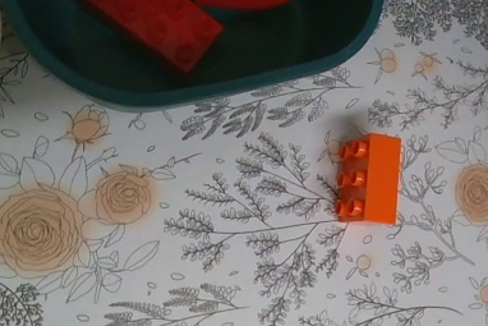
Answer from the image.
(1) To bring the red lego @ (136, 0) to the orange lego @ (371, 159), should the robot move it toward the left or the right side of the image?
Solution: Right.
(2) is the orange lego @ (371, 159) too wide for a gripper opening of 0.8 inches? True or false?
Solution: True.
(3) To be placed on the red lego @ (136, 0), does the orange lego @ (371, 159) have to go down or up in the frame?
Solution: Up.
